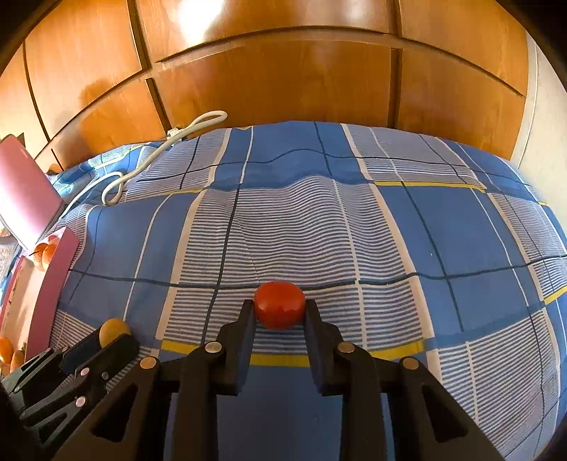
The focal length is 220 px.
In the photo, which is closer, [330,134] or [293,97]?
[330,134]

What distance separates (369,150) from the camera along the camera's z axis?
0.230m

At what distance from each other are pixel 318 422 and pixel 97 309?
193mm

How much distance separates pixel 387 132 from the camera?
25.9 cm

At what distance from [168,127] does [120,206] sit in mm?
198

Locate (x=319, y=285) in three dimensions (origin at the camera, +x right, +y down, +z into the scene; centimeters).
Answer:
(2.6, 2.4, 13.4)

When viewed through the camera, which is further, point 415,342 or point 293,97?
point 293,97

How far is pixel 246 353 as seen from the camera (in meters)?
0.084

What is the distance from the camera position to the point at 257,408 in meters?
0.092

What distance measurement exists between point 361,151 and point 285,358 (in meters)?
0.233

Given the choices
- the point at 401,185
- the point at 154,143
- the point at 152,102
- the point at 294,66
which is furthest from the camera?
the point at 154,143

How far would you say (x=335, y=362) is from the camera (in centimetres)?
7.1

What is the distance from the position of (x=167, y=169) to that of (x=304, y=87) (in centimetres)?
23.3

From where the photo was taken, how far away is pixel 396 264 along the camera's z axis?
132mm

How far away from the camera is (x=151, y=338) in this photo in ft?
0.402

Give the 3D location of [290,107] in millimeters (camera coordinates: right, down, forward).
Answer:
(19, -216, 288)

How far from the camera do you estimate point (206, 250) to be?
0.163 m
